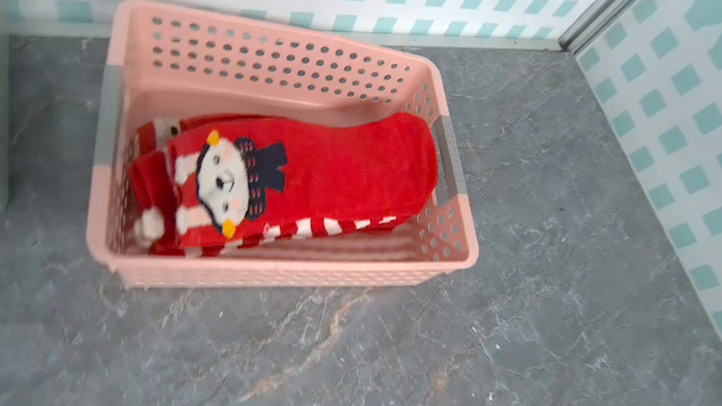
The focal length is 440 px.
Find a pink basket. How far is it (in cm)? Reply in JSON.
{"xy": [193, 62], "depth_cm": 40.8}
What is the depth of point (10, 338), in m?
0.308
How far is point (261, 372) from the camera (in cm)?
35.8
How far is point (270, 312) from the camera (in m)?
0.379
